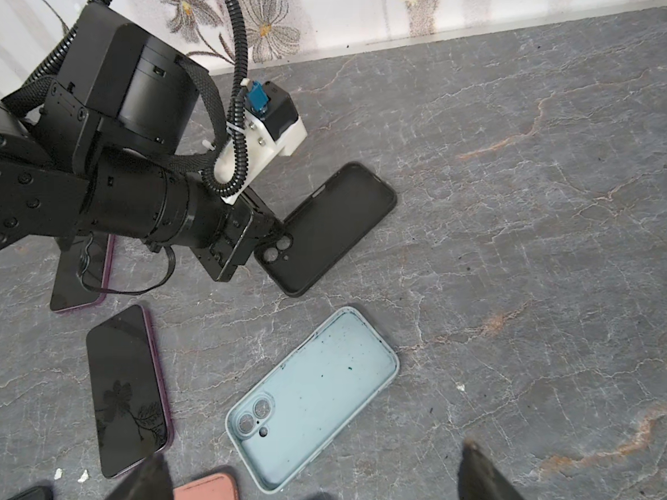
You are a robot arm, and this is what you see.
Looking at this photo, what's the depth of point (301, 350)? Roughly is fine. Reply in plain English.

The estimated depth of point (301, 350) from the camera is 35 cm.

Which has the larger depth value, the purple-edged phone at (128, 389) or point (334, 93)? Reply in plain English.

Ranking the purple-edged phone at (128, 389) and point (334, 93) by depth, the farther comes out as point (334, 93).

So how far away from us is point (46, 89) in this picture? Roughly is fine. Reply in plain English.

Measured from the camera, point (46, 89) is 22 cm away.

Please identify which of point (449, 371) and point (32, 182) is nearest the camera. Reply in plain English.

From the camera's viewpoint, the closer of point (449, 371) and point (32, 182) is point (32, 182).

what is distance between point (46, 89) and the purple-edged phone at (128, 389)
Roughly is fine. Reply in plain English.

A string stretched from point (46, 89) to the purple-edged phone at (128, 389) would measure 26 cm.

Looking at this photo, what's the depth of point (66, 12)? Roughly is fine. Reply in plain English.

Point (66, 12) appears at a camera distance of 55 cm.

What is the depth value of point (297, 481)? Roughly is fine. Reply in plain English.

The distance between the lens and point (297, 481) is 31 cm.

